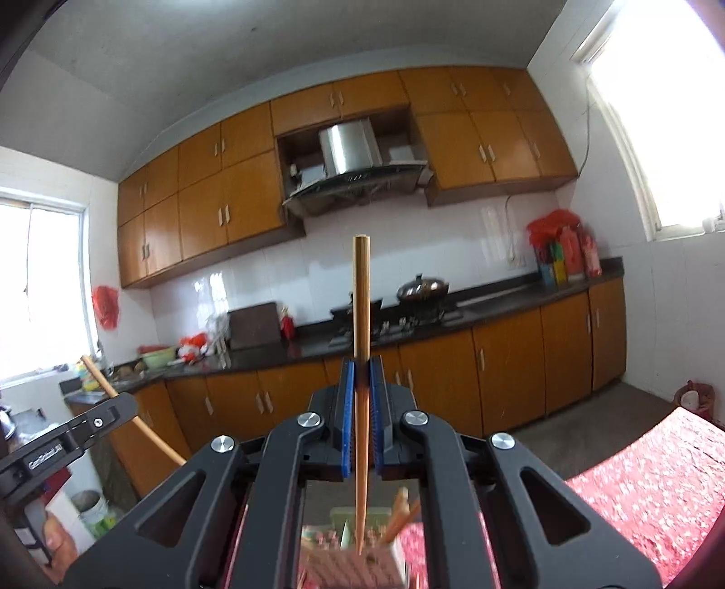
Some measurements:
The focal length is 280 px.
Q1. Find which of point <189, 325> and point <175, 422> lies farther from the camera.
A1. Point <189, 325>.

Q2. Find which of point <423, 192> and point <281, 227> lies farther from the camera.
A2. Point <423, 192>.

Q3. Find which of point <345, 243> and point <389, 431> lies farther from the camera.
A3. Point <345, 243>.

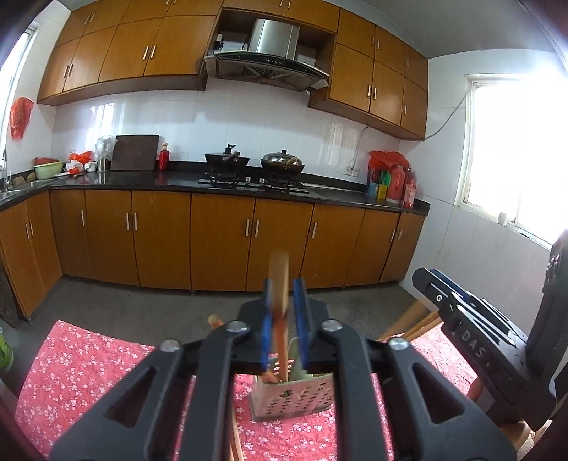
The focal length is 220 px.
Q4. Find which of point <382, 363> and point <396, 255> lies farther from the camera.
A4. Point <396, 255>.

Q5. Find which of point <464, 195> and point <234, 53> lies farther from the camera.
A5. Point <464, 195>.

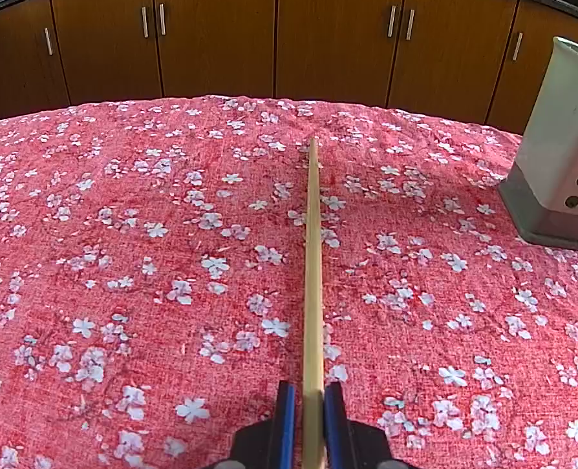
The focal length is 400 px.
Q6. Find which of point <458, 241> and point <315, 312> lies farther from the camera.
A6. Point <458, 241>.

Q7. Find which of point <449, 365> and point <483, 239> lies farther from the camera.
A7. Point <483, 239>.

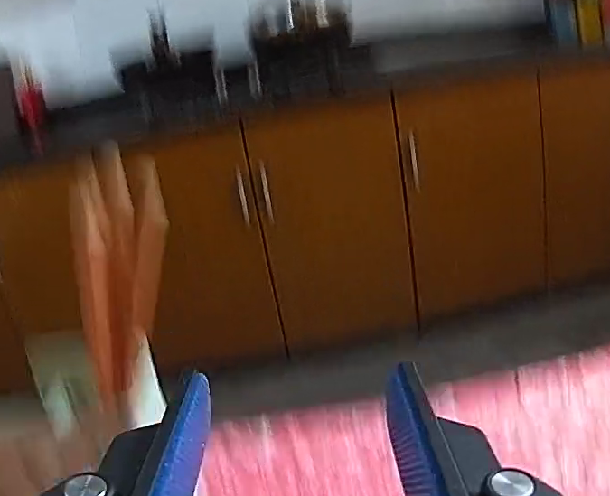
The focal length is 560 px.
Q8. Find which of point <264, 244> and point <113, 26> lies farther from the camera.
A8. Point <113, 26>.

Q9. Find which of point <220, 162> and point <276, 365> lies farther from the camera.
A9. Point <276, 365>.

